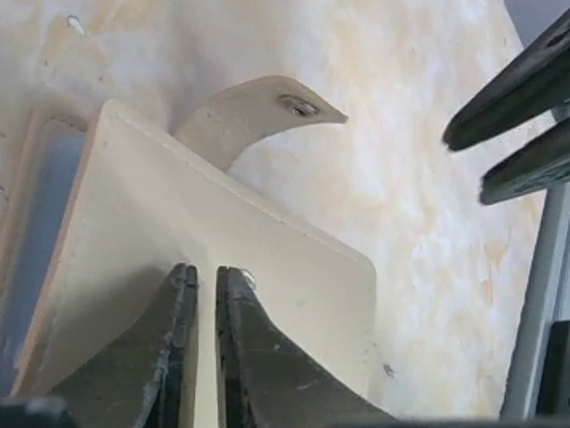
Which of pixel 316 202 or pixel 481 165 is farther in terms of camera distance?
pixel 481 165

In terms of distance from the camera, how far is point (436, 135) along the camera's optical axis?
0.327 m

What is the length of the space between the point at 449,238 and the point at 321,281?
0.466 ft

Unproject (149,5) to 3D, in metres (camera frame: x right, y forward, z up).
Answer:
(-0.038, 0.190, 0.059)

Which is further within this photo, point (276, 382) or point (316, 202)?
point (316, 202)

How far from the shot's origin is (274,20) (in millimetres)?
238

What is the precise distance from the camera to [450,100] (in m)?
0.349

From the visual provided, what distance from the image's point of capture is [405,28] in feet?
1.060

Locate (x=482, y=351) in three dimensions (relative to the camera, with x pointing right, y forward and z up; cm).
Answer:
(8.8, 32.6, -6.2)

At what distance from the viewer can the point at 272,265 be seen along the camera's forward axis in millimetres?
176

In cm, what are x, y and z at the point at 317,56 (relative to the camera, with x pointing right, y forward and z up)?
(1.1, 25.6, 5.8)

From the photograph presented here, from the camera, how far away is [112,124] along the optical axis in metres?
0.141

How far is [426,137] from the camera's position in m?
0.319

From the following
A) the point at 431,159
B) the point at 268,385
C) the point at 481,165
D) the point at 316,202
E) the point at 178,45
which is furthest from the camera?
the point at 481,165

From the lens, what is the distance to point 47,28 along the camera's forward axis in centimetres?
16.0

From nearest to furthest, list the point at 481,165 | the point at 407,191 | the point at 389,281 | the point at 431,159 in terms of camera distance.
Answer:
the point at 389,281, the point at 407,191, the point at 431,159, the point at 481,165

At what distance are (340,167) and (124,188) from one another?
0.416 ft

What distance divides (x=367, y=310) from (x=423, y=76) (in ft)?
0.521

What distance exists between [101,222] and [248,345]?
0.169ft

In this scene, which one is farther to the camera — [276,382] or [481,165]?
[481,165]

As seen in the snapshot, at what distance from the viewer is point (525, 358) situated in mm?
363

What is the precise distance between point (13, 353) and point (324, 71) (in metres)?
0.162

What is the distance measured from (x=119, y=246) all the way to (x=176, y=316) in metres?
0.031
